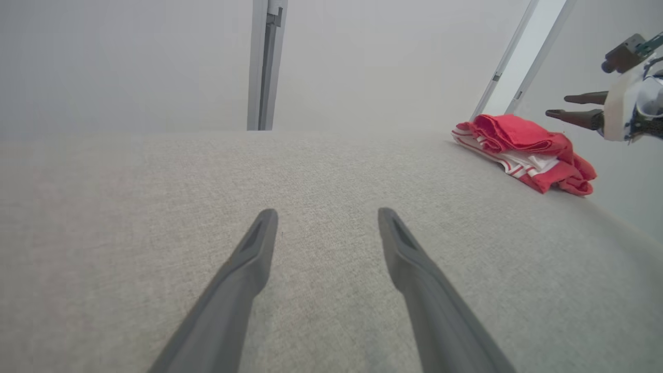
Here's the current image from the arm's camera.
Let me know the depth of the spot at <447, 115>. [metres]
Roughly 0.983 metres.
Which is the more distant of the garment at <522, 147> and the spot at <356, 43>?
That's the spot at <356, 43>.
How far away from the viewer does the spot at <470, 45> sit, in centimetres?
Roughly 82.8 centimetres.
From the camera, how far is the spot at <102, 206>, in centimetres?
14.2 centimetres.
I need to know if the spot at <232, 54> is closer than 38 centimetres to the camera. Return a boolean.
False
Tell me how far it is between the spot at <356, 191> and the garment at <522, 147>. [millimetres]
It comes to 290 millimetres.
